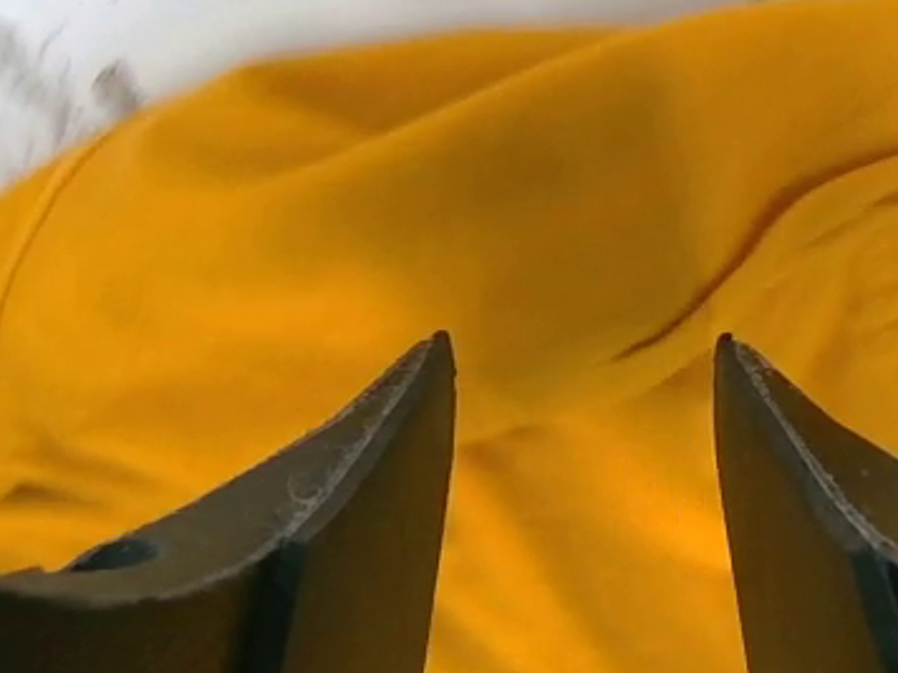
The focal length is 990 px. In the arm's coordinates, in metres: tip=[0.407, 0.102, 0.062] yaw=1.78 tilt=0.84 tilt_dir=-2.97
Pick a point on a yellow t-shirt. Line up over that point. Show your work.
Yellow t-shirt: pixel (581, 200)
Spot straight below the gripper: (578, 342)
Gap right in the picture ≈ 0.000 m
Gap up in the picture ≈ 0.025 m
Picture right, in the arm's axes = (cos(yaw), sin(yaw)) = (cos(1.78), sin(1.78)) = (-0.208, 0.978)
Picture up, in the arm's axes = (-sin(yaw), cos(yaw)) = (-0.978, -0.208)
Move = gap right * picture right + gap up * picture up = 0.000 * (-0.208, 0.978) + 0.025 * (-0.978, -0.208) = (-0.024, -0.005) m
New position = tip + move = (0.407, 0.102) + (-0.024, -0.005) = (0.383, 0.097) m
Length of the move = sqrt((-0.024)^2 + (-0.005)^2) = 0.025 m
Lined up to begin with (within 0.02 m)? 0.025 >= 0.02, so no
